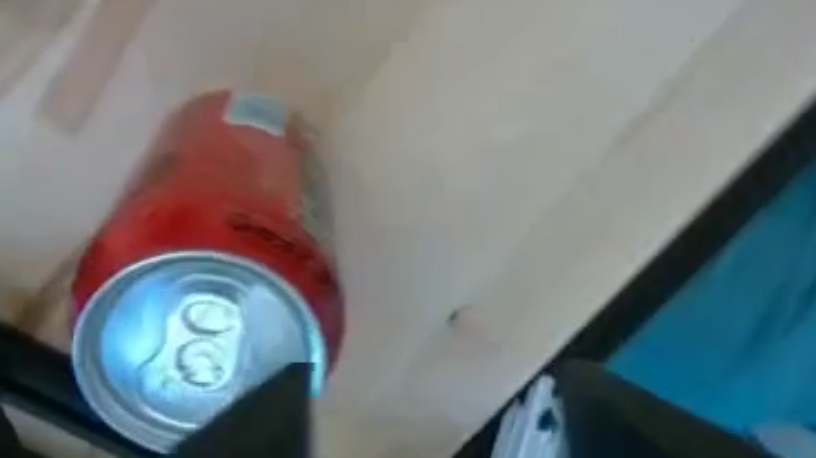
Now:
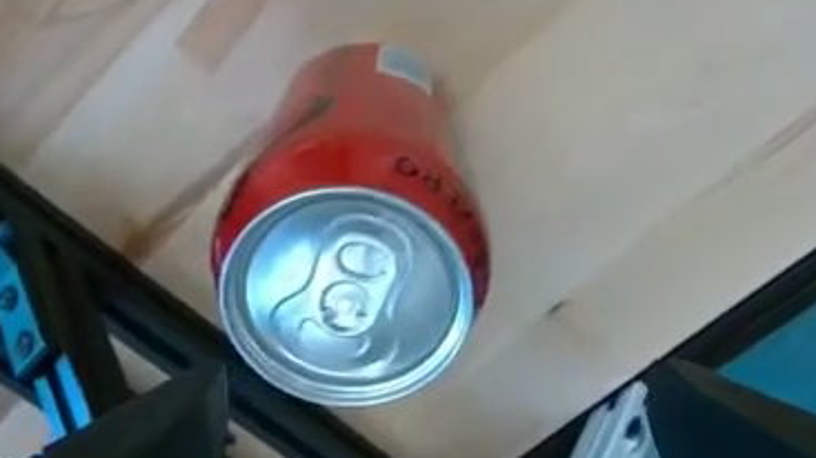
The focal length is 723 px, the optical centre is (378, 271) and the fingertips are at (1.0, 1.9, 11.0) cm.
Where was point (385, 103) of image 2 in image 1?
[229, 156]
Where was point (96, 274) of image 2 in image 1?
out of view
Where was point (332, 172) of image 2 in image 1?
[167, 237]
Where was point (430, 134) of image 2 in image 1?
[275, 181]
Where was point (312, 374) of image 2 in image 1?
[182, 430]
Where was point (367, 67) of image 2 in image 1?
[216, 119]
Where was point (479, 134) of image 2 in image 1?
[344, 165]
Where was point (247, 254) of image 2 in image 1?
[97, 327]
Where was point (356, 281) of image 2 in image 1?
[208, 337]
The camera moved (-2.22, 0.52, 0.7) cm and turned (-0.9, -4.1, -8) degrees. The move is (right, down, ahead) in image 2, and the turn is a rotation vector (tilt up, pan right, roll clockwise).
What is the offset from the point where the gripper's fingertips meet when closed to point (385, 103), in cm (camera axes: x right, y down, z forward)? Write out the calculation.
Same point in image 1: (229, 156)
Lens distortion: small
Corrected for the turn = (229, 156) rotated by (0.9, 4.1, 8) degrees = (300, 130)
Shift in x = 300 - 385 = -85 px
Pixels from centre = 300 - 378 = -78 px
Depth = (focal length · move right - pixels from centre · move ahead) / shift = (723 · (-2.22) - (-78) · 0.7) / (-85) = (-1605.06 - (-54.6)) / (-85) = -1550.46 / (-85) = 18.2 cm
Right of the camera = (x - centre x) · depth / focal length = (385 - 378) · 18.2 / 723 = 0.2 cm
Down from the camera = (y - centre y) · depth / focal length = (103 - 271) · 18.2 / 723 = -4.2 cm
Offset = (right, down, depth) - fingertips = (0.2, -4.2, 18.2) - (1.0, 1.9, 11.0) = (-0.8, -6.1, 7.2) cm
If I closed now, would that point be between the fingertips? no
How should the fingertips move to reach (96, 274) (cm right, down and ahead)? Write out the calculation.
Same point in image 1: out of view, so can't triangulate
Estimated depth ≈ 28.0 cm
Right of the camera = (x - centre x) · depth / focal length = (96 - 378) · 28.0 / 723 = -10.9 cm
Down from the camera = (y - centre y) · depth / focal length = (274 - 271) · 28.0 / 723 = 0.1 cm
Offset = (right, down, depth) - fingertips = (-10.9, 0.1, 28.0) - (1.0, 1.9, 11.0) = (-11.9, -1.8, 17.0) cm
If I closed now, would that point be between the fingertips? no
